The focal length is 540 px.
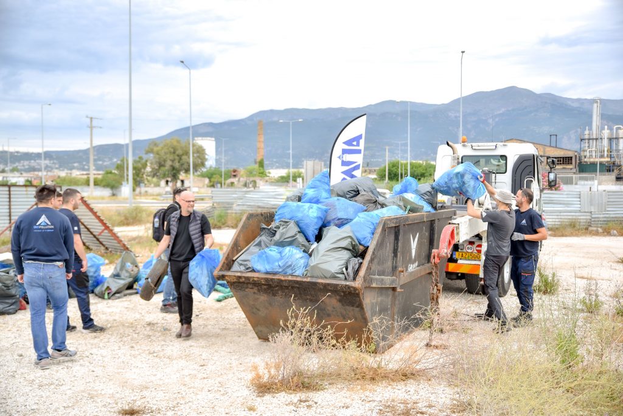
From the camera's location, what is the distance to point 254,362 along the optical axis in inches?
216

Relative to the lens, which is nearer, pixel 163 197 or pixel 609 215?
pixel 609 215

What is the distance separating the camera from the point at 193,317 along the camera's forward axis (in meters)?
7.55

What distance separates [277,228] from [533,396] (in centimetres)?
313

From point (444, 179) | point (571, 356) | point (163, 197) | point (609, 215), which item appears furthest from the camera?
point (163, 197)

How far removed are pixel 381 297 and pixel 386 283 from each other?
6.0 inches

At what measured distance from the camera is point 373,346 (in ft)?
17.1

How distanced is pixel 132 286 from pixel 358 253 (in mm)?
5045

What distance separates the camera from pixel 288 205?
609cm

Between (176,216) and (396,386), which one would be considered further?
(176,216)

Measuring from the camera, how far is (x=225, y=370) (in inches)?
208

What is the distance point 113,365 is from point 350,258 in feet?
8.66

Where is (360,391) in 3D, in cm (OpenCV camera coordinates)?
(41, 154, 457)

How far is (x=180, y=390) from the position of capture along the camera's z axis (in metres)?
4.77

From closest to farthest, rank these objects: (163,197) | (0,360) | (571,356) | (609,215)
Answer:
1. (571,356)
2. (0,360)
3. (609,215)
4. (163,197)

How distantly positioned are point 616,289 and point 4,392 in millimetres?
8057

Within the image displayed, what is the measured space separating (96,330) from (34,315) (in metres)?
1.44

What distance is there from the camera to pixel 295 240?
226 inches

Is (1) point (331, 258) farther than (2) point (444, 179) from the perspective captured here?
No

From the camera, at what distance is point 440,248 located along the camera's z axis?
6035mm

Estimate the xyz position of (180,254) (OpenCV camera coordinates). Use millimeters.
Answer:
(-1518, 541, 6336)

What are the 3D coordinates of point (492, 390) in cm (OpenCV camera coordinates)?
(134, 134, 402)

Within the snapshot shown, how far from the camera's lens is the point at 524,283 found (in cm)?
659
